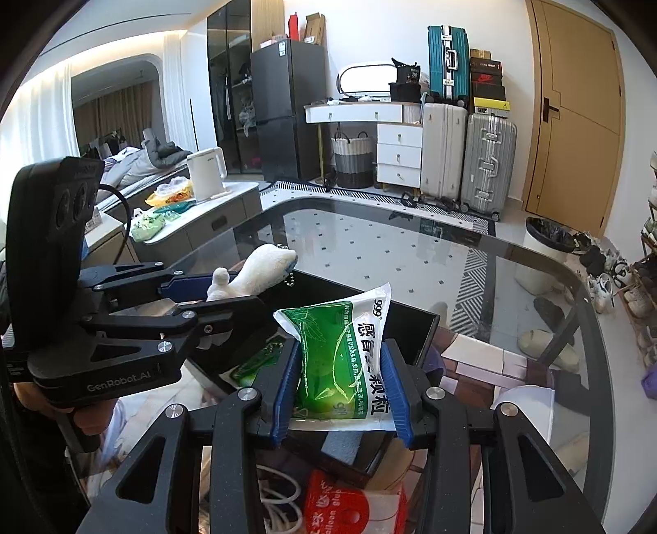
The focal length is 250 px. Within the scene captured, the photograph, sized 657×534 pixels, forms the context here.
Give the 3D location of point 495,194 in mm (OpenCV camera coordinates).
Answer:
(1043, -615, 1404)

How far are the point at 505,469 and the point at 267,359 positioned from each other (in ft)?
0.693

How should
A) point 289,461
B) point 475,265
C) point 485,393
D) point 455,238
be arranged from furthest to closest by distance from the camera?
point 455,238
point 475,265
point 485,393
point 289,461

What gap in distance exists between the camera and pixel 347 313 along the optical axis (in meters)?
0.133

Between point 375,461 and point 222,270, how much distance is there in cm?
13.4

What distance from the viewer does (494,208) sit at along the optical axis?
1466 millimetres

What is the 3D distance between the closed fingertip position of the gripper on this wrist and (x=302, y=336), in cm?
2.4

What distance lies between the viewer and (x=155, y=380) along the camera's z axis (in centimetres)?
8.2

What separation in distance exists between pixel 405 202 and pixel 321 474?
183.4 cm

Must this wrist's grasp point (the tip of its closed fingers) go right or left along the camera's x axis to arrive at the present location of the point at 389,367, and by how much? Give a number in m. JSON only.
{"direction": "right", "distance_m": 0.019}

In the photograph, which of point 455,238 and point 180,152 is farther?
point 180,152

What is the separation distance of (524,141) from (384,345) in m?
2.270

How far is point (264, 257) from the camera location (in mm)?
168

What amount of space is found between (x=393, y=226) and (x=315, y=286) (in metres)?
0.304

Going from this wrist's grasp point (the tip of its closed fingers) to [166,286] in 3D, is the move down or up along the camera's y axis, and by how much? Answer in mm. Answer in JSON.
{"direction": "up", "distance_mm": 36}

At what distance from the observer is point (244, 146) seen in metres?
2.337

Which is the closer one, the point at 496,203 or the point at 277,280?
the point at 277,280

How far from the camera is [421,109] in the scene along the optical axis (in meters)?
1.383

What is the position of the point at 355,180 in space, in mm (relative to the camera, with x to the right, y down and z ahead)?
(120, -870, 1967)

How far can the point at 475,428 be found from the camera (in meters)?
0.064

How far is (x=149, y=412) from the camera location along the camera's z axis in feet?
0.560

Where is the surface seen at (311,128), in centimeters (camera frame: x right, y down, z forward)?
(-26.7, -142.2, 196.5)

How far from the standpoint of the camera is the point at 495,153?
1.240 metres

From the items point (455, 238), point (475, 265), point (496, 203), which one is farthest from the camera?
point (496, 203)

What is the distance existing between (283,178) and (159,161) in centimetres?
121.5

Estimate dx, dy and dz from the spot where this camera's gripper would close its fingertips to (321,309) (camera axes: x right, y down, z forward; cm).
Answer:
(-1.2, -2.3, 0.5)

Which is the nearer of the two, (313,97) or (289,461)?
(289,461)
